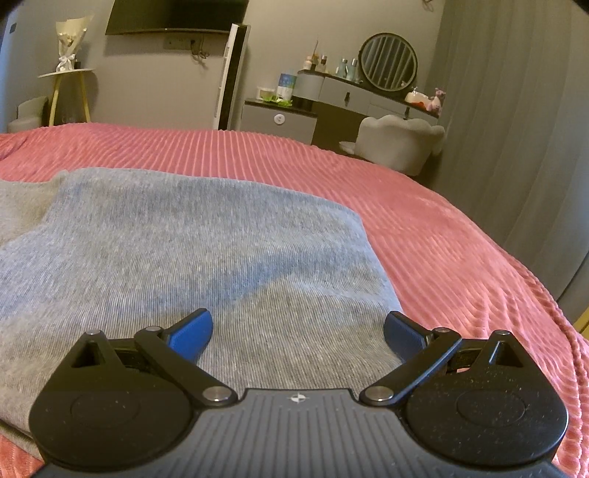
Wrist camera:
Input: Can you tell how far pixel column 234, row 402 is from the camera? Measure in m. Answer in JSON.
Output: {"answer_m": 0.06}
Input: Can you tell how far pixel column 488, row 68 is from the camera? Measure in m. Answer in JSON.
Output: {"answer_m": 1.00}
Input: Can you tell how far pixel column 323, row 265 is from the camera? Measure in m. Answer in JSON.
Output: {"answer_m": 0.22}
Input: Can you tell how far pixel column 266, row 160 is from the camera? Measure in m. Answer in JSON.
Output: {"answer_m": 0.50}
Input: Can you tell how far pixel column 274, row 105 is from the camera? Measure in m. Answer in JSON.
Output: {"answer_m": 1.40}
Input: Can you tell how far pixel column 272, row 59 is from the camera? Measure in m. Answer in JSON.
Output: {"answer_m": 1.48}
